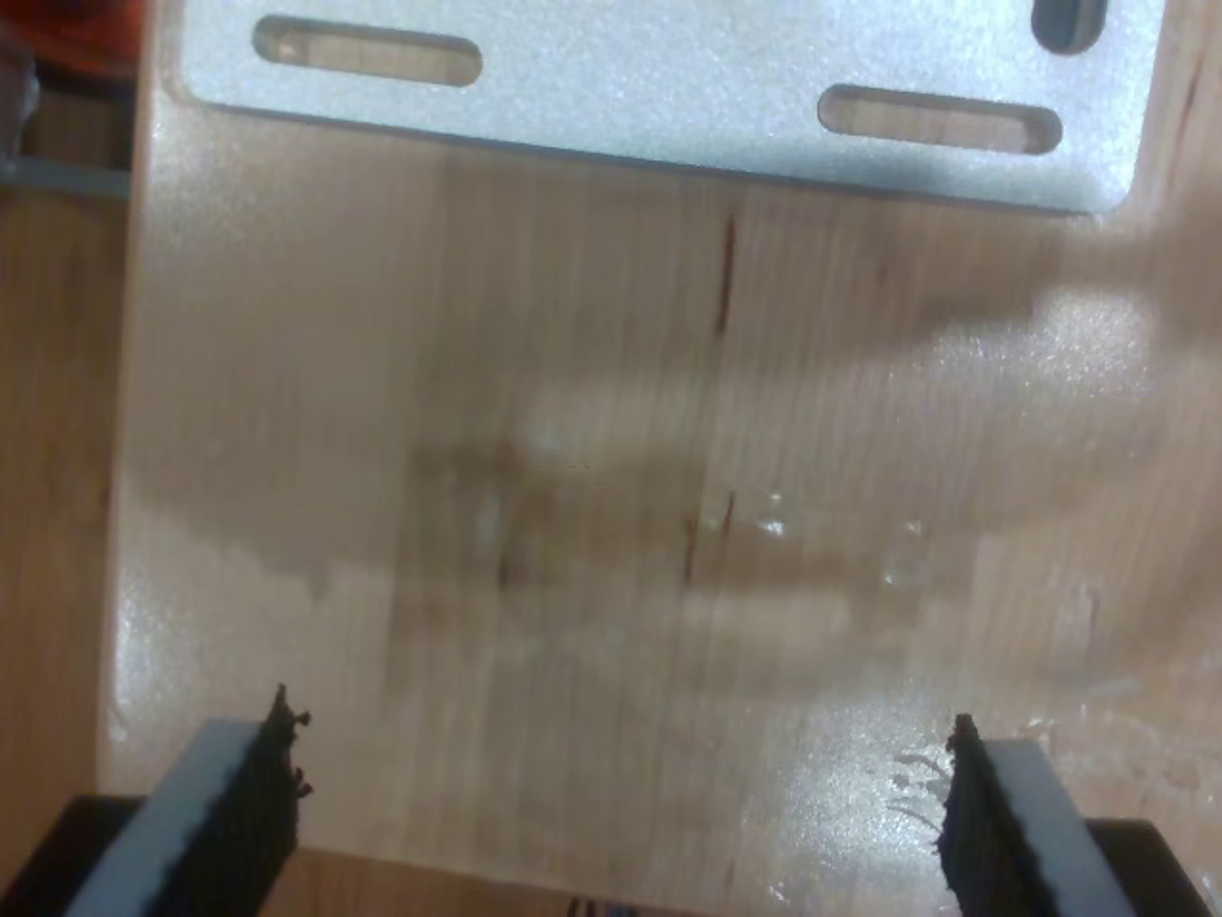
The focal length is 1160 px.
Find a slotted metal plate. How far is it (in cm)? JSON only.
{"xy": [669, 98], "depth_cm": 16.1}
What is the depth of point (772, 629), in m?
0.175
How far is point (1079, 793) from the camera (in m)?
0.175
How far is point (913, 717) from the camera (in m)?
0.175
